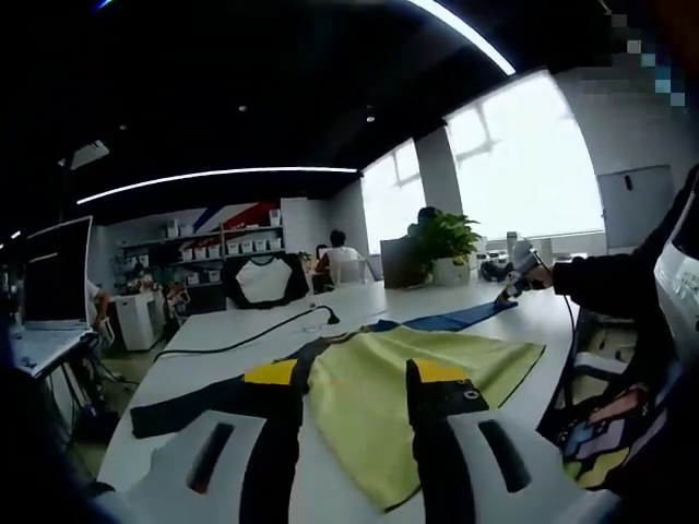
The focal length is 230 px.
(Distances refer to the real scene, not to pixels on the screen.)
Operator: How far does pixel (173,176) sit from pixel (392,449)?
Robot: Roughly 4.19 m.
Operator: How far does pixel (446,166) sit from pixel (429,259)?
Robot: Roughly 2.23 m.
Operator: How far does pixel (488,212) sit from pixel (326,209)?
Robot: Roughly 4.20 m.
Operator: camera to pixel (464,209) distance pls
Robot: Its depth is about 2.63 m.
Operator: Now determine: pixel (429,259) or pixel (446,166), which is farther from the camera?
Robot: That's pixel (446,166).
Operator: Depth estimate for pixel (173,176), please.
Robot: 2.63 m or so.
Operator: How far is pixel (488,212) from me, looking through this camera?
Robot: Somewhere near 2.35 m.
